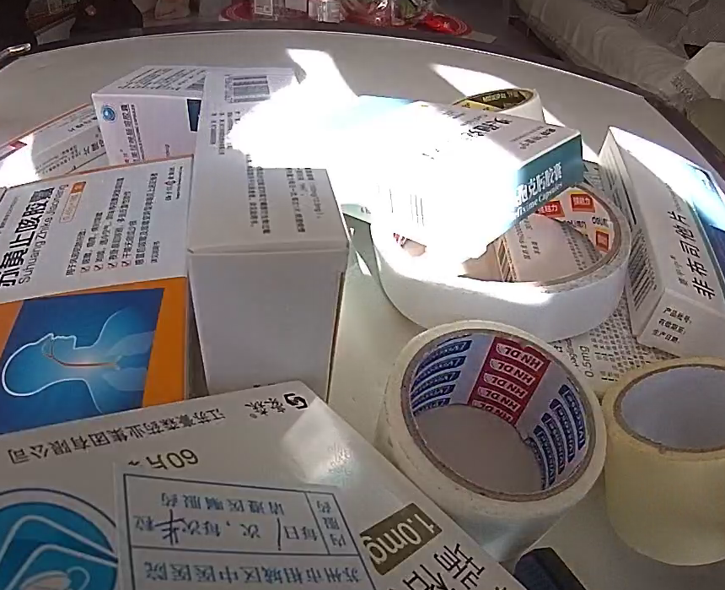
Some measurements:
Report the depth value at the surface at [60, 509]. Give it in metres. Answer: 0.052
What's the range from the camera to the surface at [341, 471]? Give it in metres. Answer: 0.076
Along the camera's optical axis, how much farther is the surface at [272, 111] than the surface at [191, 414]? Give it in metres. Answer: 0.045
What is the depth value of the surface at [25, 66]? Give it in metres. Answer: 0.394
